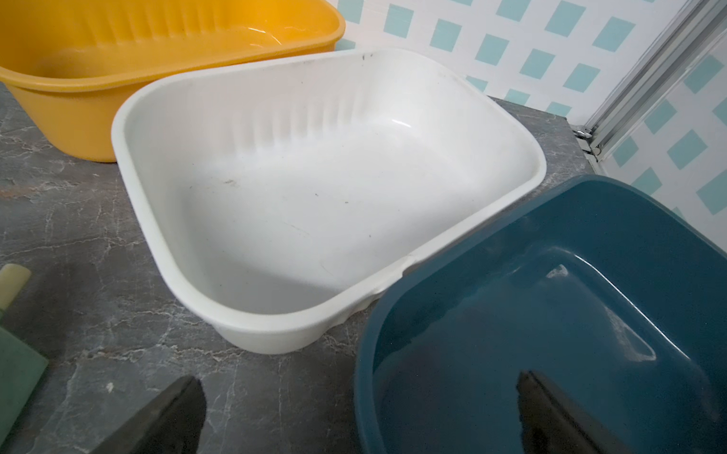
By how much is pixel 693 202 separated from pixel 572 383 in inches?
9.94

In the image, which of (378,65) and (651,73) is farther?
(651,73)

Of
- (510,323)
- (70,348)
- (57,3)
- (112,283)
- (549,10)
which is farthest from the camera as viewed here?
(549,10)

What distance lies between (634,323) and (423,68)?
24.7cm

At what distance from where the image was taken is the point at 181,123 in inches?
7.69

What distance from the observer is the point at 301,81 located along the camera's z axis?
0.778 feet

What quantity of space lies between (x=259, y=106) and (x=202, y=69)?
43 mm

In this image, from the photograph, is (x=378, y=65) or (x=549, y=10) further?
(x=549, y=10)

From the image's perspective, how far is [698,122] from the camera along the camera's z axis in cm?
32.6

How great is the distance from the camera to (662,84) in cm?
36.9

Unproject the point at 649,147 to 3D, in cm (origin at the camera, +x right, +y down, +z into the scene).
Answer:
(32.9, -8.6, 37.2)

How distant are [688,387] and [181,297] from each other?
30.9 cm

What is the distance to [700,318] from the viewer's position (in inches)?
8.59

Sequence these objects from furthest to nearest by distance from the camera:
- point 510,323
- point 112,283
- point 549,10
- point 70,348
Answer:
point 549,10
point 510,323
point 112,283
point 70,348

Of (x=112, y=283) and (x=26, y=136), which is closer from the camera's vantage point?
(x=112, y=283)

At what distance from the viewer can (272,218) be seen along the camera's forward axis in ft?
0.722

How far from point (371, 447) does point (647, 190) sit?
0.426 meters

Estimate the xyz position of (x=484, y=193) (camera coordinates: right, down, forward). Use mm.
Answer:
(101, -27, 270)

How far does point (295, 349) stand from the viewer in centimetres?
17.2

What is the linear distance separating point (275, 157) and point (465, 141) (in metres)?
0.162

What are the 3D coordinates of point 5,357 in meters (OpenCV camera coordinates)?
(-0.135, 0.046, 0.119)

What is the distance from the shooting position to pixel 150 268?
183 millimetres

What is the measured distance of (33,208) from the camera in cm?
18.7
